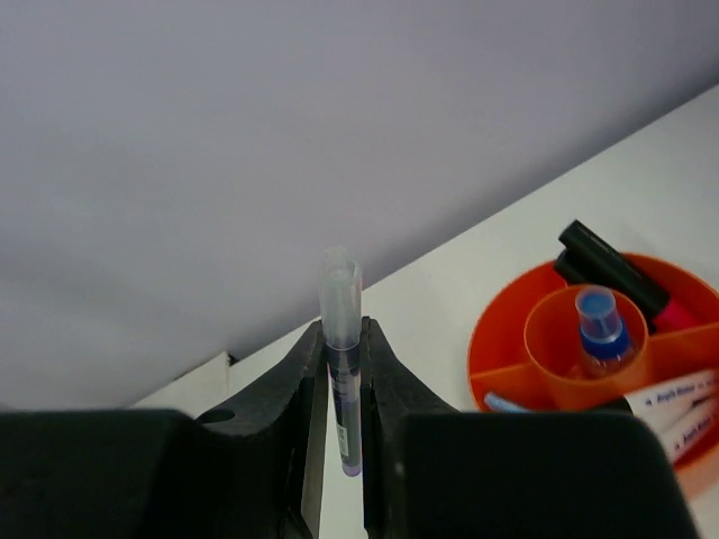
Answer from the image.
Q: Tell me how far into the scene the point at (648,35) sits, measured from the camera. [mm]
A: I'd say 426 millimetres.
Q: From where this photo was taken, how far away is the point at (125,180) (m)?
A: The depth is 0.418 metres.
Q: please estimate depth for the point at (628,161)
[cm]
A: Roughly 44.5 centimetres.
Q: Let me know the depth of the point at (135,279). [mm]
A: Looks like 492 millimetres.
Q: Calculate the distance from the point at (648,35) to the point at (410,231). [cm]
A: Best guess: 30.3 centimetres.
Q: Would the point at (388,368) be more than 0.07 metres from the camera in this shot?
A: Yes
